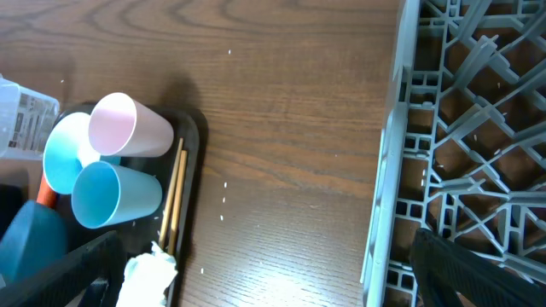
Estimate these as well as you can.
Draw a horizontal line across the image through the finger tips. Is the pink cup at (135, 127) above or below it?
Above.

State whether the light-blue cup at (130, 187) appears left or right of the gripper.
Left.

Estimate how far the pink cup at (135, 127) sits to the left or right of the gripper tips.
Left 0.156 m.

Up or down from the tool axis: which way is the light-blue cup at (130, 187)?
Down.

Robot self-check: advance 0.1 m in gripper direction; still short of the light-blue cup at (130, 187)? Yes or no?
Yes.

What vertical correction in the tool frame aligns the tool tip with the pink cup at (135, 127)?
Down 0.034 m.

